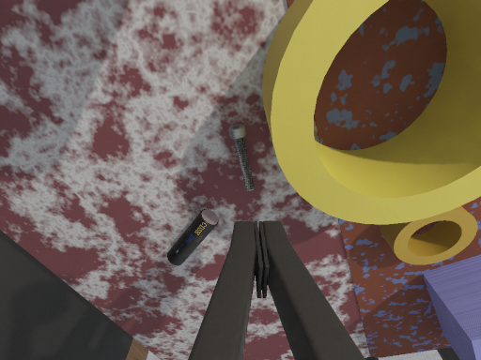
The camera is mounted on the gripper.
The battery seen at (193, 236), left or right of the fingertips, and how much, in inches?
1.6 inches to the left
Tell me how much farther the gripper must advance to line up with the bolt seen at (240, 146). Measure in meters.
0.042 meters
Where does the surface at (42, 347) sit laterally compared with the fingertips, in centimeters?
25.6 centimeters to the left
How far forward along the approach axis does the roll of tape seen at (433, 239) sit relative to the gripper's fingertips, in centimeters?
3.8 centimeters
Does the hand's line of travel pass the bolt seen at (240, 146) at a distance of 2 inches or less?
Yes
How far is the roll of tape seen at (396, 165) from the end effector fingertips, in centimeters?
7.9 centimeters
